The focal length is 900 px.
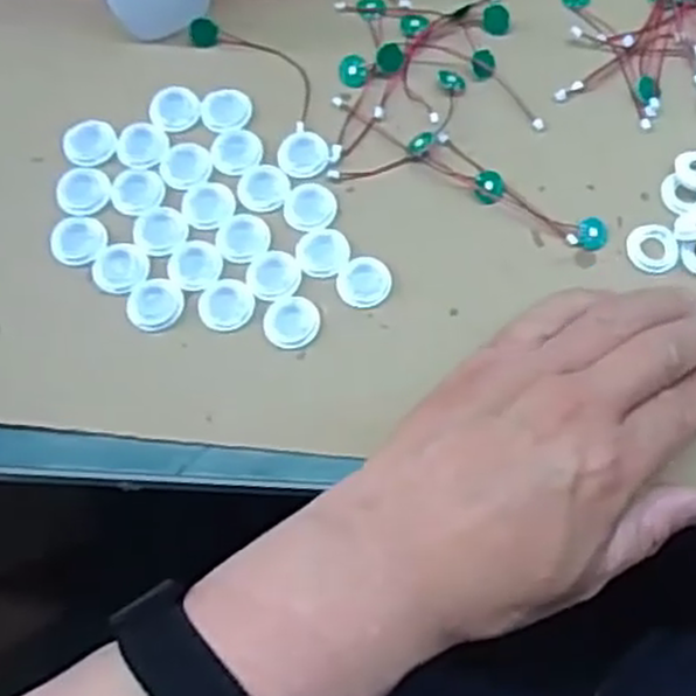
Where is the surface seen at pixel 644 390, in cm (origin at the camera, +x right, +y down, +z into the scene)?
(11.0, 1.5, 31.9)

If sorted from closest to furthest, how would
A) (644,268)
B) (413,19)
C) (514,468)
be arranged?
(514,468), (644,268), (413,19)

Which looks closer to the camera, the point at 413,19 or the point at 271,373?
the point at 271,373

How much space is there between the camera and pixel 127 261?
405 millimetres

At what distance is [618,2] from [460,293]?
17.7cm

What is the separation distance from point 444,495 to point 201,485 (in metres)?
0.116

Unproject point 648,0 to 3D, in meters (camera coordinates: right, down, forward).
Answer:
(0.151, -0.175, 0.427)

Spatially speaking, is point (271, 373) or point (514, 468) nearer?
point (514, 468)

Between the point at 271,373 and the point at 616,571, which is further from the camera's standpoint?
the point at 271,373

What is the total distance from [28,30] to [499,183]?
25.3 centimetres

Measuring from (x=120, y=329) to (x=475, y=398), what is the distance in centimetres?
15.9

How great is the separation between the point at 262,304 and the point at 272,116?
94 mm

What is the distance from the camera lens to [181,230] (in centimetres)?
40.9

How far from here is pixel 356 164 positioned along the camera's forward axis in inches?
16.31

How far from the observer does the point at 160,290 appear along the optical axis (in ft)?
1.312

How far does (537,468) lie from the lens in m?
0.303

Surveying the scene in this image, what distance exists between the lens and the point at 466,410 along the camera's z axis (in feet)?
1.072

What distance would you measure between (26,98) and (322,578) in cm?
29.5

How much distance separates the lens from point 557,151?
16.08 inches

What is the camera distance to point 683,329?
1.080ft

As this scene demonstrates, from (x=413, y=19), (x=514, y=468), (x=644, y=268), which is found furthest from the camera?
(x=413, y=19)

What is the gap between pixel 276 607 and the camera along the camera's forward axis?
0.289 m

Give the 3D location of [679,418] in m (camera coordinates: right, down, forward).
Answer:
(0.124, 0.026, 0.323)
